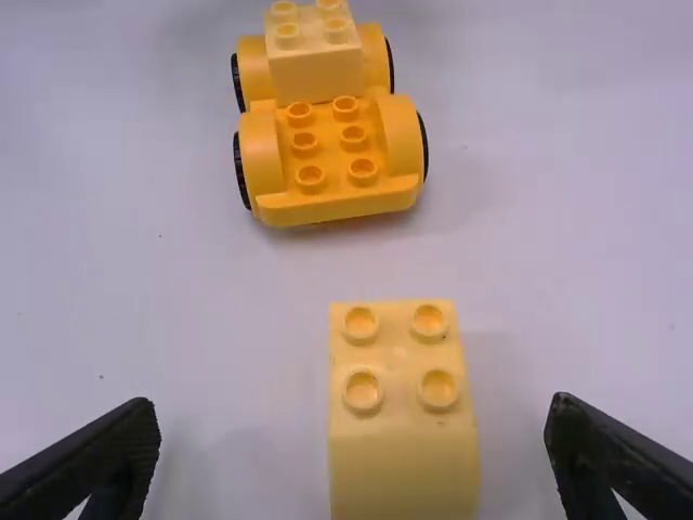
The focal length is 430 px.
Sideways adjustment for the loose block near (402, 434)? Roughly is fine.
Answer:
Right by 1 cm.
